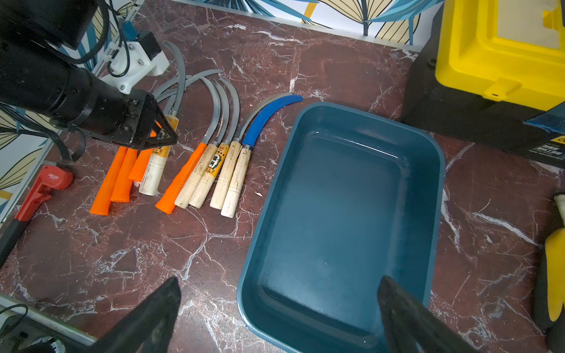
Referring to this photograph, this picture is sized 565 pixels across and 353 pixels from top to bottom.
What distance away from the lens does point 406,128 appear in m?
0.335

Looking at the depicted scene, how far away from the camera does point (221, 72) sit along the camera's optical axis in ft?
1.543

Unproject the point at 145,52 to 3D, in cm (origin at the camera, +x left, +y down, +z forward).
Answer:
(17.2, -14.7, 25.8)

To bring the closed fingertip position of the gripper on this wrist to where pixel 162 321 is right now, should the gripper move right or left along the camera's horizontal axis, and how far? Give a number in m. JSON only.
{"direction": "left", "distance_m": 0.047}

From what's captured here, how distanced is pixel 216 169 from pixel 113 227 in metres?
0.222

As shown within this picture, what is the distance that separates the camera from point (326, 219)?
36.3cm

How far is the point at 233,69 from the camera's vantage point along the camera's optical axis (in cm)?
47.1

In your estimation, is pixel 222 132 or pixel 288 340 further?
pixel 222 132

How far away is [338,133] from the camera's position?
1.319ft

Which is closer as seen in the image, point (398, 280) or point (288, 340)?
point (288, 340)

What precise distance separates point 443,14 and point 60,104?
520 mm

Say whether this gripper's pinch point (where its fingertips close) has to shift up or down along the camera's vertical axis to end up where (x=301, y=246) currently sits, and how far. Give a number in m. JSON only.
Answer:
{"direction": "down", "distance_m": 0.069}

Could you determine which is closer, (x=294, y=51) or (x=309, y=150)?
(x=309, y=150)

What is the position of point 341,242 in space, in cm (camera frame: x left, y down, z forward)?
(-11.5, 11.3, 35.3)

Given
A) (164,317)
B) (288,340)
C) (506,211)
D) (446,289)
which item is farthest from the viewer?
(506,211)

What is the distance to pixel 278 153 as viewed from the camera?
41.0cm

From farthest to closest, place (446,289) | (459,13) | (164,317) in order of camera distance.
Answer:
(446,289), (459,13), (164,317)

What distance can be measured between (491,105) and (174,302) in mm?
438

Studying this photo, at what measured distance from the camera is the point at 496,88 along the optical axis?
26.8cm

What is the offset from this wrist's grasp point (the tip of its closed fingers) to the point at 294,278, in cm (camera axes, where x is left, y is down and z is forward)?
(-2.8, 11.7, 24.4)

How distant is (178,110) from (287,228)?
0.339 metres

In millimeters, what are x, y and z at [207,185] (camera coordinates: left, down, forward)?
(132, 21, 376)

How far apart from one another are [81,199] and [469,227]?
74.3 centimetres

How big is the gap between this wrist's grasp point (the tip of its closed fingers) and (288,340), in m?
0.235

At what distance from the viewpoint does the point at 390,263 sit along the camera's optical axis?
0.339 metres

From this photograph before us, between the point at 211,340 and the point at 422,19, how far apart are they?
2.389 feet

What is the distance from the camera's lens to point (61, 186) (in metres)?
0.393
